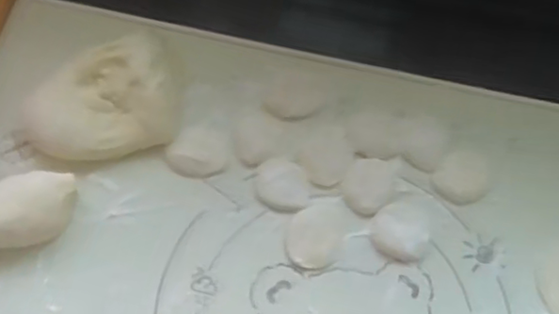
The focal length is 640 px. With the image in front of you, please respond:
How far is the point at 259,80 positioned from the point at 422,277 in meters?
0.214

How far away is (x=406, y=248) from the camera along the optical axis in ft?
1.653

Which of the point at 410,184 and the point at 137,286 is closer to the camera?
the point at 137,286

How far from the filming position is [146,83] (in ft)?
1.672

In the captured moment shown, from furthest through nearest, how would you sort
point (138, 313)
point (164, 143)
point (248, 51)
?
point (248, 51) → point (164, 143) → point (138, 313)

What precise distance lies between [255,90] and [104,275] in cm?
20.0

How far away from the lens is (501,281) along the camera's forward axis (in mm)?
500

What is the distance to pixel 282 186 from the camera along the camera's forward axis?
513mm

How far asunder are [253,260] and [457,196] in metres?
0.176

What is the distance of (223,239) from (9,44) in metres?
0.260

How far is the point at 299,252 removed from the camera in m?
0.494

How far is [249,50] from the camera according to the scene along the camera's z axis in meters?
0.576

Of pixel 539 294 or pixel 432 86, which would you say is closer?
pixel 539 294

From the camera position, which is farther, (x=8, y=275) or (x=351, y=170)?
(x=351, y=170)

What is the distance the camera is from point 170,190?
0.507 m

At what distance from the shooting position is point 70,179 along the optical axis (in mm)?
480

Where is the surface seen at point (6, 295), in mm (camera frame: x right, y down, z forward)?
(-203, 102, 466)

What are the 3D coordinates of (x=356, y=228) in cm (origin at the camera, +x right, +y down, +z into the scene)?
(6.0, 5.6, 50.5)

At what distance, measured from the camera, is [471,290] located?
1.628 ft

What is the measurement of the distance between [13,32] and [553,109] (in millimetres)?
479

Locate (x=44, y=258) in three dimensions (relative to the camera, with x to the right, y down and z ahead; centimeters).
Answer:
(-17.8, 7.7, 47.7)

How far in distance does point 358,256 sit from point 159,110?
197mm

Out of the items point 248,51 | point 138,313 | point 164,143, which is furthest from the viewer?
point 248,51
